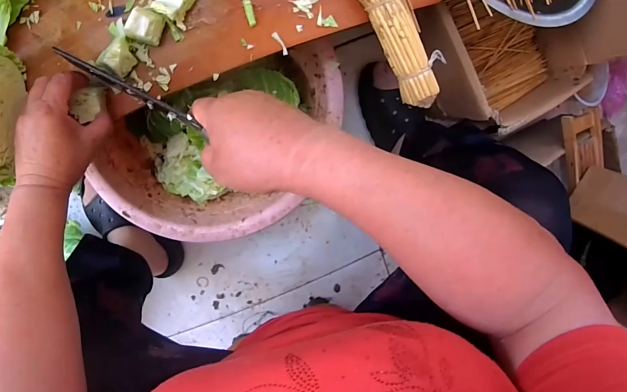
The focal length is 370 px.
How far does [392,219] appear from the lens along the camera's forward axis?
0.230 meters

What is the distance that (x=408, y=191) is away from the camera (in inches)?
8.95

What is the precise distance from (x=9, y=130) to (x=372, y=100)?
564mm

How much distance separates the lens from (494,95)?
56.1cm

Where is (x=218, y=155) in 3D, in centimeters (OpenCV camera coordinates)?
(-6.9, -3.0, 26.4)

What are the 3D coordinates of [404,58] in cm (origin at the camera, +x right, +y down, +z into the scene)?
(10.1, -14.2, 36.7)

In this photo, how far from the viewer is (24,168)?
0.254m

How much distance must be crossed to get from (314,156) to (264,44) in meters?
0.191

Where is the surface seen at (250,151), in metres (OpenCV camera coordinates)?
(-0.043, -0.030, 0.253)

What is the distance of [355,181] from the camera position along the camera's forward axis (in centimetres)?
23.3

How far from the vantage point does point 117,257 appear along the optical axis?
45.5cm

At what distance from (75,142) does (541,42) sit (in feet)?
2.582

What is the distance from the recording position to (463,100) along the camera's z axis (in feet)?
1.723

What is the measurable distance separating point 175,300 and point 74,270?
0.349 m

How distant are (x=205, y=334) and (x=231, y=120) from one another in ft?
2.019

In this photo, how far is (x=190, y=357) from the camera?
0.372 m

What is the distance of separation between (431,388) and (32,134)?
1.145ft

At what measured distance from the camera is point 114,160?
510mm
